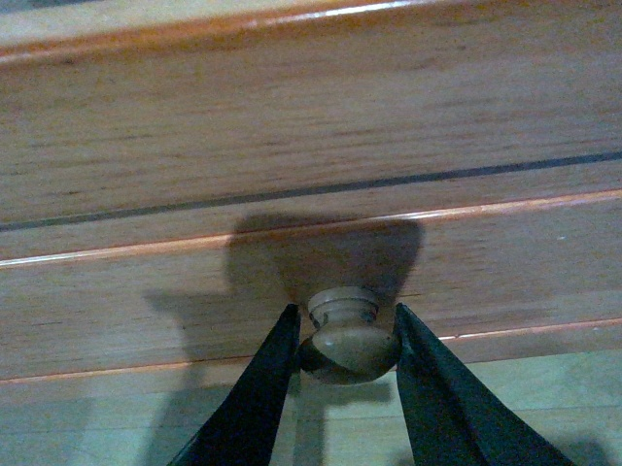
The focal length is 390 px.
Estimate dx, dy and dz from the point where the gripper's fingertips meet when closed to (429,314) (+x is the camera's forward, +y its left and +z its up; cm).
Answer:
(1.0, -2.5, 0.0)

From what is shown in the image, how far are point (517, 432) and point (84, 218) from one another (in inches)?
3.26

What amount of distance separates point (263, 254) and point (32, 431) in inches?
18.99

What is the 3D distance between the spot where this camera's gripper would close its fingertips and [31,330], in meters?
0.084

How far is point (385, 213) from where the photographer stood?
0.247ft

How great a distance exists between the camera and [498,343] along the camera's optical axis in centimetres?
13.8

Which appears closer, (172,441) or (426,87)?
(426,87)

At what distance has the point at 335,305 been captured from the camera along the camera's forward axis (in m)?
0.092

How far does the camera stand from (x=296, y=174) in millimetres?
64

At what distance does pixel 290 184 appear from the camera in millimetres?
66

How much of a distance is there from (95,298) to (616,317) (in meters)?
0.155

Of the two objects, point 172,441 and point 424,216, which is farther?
point 172,441

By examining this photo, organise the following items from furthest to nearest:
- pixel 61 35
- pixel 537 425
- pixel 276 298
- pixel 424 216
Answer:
pixel 537 425
pixel 276 298
pixel 424 216
pixel 61 35

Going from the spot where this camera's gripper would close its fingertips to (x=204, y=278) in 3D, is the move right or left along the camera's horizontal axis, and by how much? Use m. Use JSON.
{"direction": "left", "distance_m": 0.033}

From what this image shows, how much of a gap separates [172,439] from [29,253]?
1.252 ft

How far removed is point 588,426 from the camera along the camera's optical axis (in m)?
0.357

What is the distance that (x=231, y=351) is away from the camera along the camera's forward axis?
0.125 m

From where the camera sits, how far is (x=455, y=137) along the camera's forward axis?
0.060 meters

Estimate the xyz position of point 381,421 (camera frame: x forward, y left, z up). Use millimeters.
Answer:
(377, -69, -179)

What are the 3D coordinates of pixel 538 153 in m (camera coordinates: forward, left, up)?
(0.064, -0.038, 0.014)

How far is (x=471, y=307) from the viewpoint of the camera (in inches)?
4.38

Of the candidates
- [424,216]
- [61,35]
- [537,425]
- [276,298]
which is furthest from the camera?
[537,425]

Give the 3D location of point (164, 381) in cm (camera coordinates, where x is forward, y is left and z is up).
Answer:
(14.7, 5.6, -5.4)

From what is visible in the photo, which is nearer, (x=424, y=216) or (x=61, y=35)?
(x=61, y=35)

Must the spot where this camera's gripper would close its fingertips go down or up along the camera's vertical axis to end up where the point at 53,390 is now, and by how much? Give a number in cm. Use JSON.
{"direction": "down", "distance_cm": 3.9}

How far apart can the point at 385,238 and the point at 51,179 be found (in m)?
0.061
